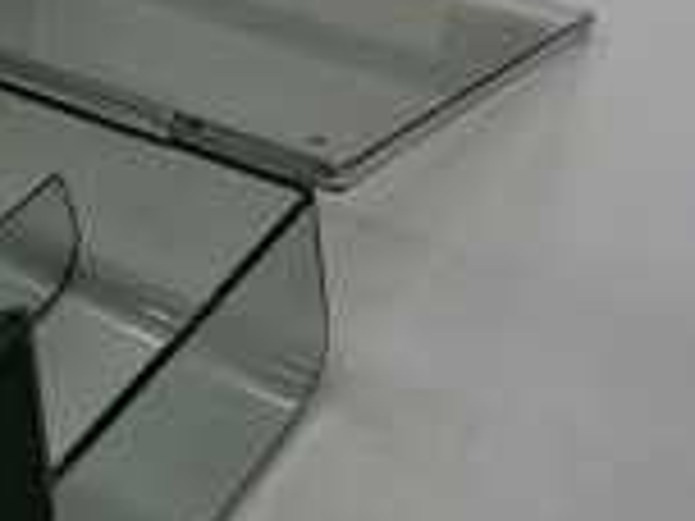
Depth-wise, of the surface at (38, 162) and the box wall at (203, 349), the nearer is the box wall at (203, 349).
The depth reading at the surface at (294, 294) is 16.2 centimeters.
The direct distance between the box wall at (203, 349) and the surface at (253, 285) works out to 1.3 centimeters.
